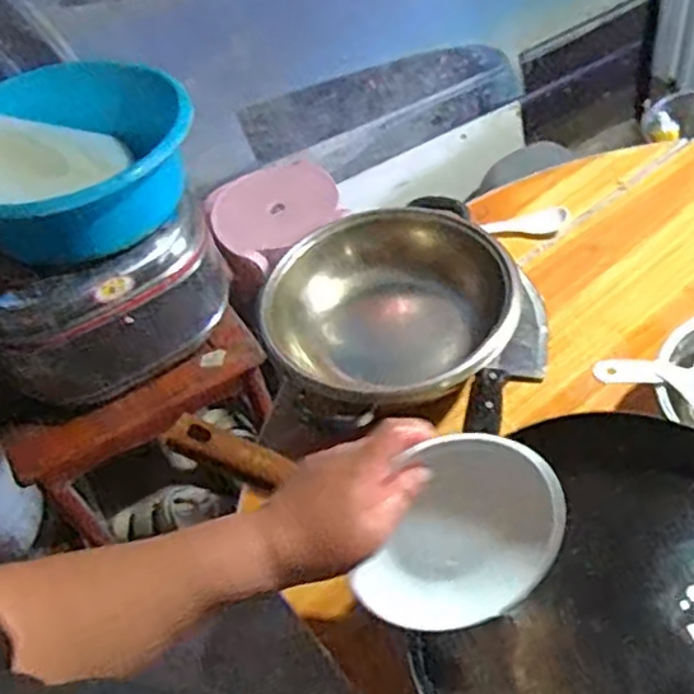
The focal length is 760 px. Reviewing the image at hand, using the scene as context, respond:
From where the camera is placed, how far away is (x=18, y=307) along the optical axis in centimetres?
111.8

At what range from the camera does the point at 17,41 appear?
47.13 inches

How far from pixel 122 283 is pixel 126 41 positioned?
1.532 ft

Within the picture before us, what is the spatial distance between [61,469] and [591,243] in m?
0.892

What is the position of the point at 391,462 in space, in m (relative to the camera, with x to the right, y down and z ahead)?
(0.030, 0.076, 0.499)

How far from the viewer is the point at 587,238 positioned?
3.078ft

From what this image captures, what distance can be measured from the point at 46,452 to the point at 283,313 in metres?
0.593

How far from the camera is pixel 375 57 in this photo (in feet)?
5.100

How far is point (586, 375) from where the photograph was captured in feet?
2.603

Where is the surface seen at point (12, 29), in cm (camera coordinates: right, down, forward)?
(-51.6, -49.0, 118.0)

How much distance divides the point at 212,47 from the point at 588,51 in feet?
3.264

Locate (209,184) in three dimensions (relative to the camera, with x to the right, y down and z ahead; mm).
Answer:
(-290, -346, 1608)

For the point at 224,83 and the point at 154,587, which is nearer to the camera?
the point at 154,587

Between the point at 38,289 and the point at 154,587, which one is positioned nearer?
the point at 154,587

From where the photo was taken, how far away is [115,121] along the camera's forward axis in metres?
1.182

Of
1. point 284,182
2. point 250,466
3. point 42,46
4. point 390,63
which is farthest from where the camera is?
point 390,63

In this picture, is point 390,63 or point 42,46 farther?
point 390,63

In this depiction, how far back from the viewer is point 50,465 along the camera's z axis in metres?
1.235

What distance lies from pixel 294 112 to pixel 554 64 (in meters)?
0.697

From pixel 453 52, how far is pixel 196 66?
1.934ft

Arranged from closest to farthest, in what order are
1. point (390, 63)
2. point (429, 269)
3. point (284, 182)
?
point (429, 269)
point (284, 182)
point (390, 63)

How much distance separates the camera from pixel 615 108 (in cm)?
199.7

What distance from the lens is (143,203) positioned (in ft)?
3.375
